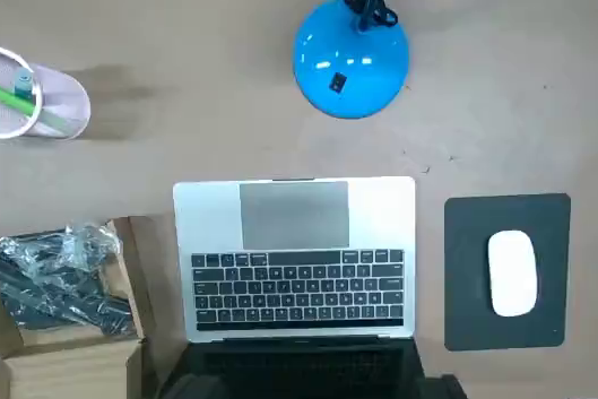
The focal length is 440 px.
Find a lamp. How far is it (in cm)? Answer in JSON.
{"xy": [351, 52], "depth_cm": 52.1}
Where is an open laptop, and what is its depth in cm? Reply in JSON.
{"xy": [295, 267], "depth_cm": 56.8}
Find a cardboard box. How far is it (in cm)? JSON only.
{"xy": [62, 397], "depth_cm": 55.1}
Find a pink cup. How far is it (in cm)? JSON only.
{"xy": [72, 112], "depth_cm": 50.4}
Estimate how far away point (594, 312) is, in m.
0.585
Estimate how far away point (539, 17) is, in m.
0.521
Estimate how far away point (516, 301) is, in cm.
56.0
